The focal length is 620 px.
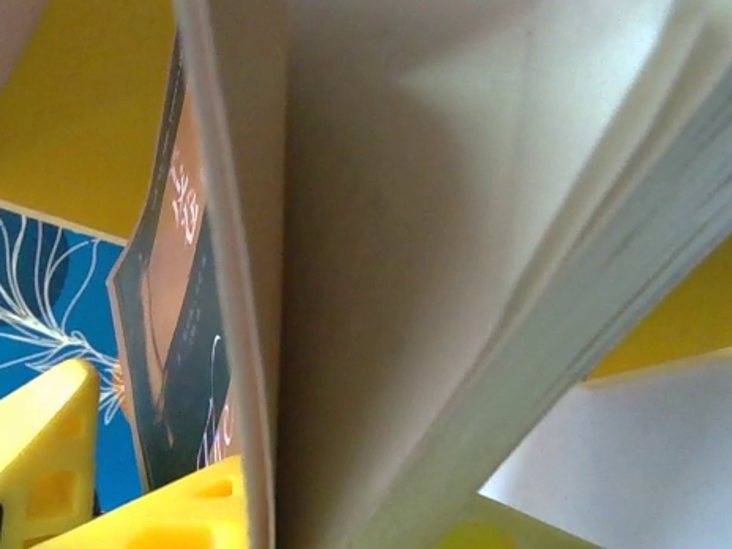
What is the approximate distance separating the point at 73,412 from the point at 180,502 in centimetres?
7.6

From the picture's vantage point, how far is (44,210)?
313mm

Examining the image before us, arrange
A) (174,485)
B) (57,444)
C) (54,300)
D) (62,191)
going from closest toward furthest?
1. (174,485)
2. (57,444)
3. (62,191)
4. (54,300)

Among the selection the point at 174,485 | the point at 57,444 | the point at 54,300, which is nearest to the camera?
the point at 174,485

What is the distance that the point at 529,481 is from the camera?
444mm

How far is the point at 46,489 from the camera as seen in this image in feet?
0.435

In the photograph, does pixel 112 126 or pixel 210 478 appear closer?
pixel 210 478

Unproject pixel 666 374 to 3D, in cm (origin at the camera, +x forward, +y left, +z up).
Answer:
(36.1, -16.7, -5.6)

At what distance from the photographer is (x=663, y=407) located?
355 millimetres

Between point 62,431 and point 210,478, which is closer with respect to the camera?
point 210,478

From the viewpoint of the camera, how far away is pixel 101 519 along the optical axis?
6.9 centimetres

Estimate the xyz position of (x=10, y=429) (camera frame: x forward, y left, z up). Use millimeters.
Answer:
(133, 80, -35)

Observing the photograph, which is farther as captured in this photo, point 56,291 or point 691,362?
point 56,291

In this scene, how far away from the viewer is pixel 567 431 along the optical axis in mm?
425

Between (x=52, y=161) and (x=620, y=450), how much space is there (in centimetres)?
36.2

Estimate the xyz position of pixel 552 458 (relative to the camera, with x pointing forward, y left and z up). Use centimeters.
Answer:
(42.8, -12.5, -12.4)

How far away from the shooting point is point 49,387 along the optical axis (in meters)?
0.141

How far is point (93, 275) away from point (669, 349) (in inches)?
24.59

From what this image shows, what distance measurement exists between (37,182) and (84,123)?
0.044 meters

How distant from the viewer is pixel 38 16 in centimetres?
33.8

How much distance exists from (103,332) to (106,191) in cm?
44.4

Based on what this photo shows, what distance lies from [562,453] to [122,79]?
0.364m

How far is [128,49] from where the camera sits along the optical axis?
35.7 centimetres
